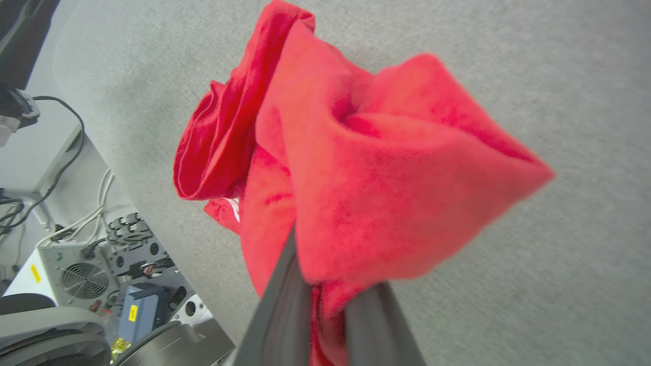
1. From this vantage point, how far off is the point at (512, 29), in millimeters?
182 millimeters
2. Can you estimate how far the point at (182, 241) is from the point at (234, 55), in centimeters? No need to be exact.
20 centimeters
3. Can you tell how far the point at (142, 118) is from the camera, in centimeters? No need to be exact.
29 centimeters
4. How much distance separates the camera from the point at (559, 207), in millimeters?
153 millimeters
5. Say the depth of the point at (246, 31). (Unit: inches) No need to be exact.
10 inches
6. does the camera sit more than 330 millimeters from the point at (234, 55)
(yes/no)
No
